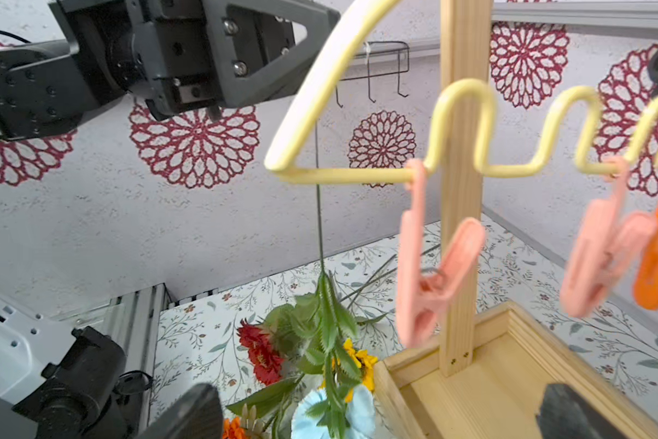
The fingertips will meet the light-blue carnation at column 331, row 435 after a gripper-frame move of 4.6 cm left, 24.6 cm down and 14.8 cm forward.
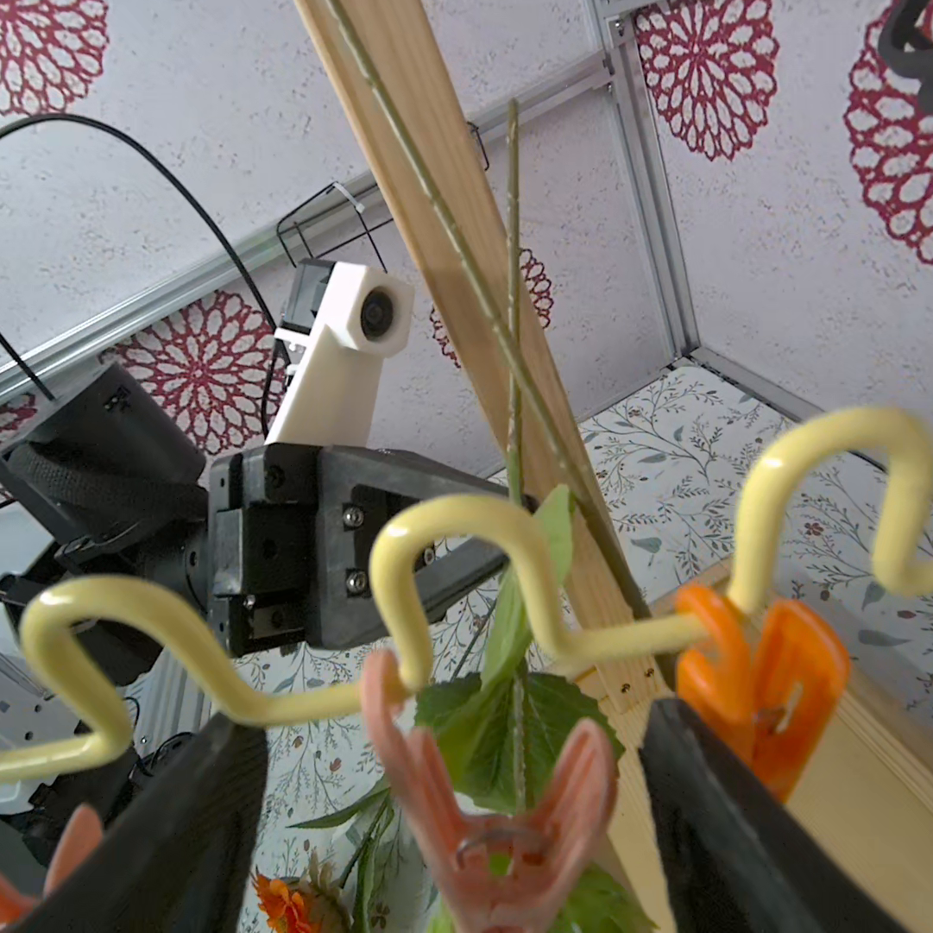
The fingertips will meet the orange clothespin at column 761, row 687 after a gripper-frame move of 4.7 cm right, 1.1 cm up and 0.0 cm forward.
